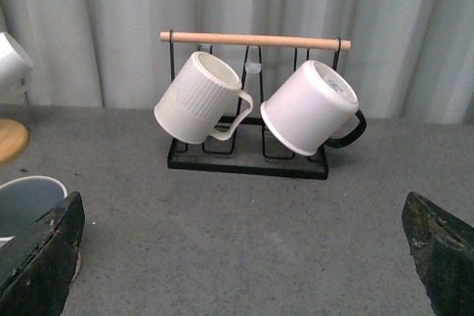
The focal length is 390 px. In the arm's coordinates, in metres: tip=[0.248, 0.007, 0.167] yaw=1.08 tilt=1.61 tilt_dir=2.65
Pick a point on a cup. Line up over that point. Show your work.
Cup: pixel (204, 88)
Where the gripper would land: below the picture
Gap right in the picture ≈ -0.011 m
Gap up in the picture ≈ 0.350 m
Picture right, in the arm's axes = (cos(yaw), sin(yaw)) = (cos(1.08), sin(1.08)) = (0.471, 0.882)
Picture up, in the arm's axes = (-sin(yaw), cos(yaw)) = (-0.882, 0.471)
Move = gap right · picture right + gap up · picture up = -0.011 · (0.471, 0.882) + 0.350 · (-0.882, 0.471) = (-0.314, 0.155) m
New position = tip + move = (0.248, 0.007) + (-0.314, 0.155) = (-0.066, 0.162) m
Length of the move = √((-0.314)² + 0.155²) = 0.350 m
Lined up already (within 0.02 m)? 0.350 ≥ 0.02, so no
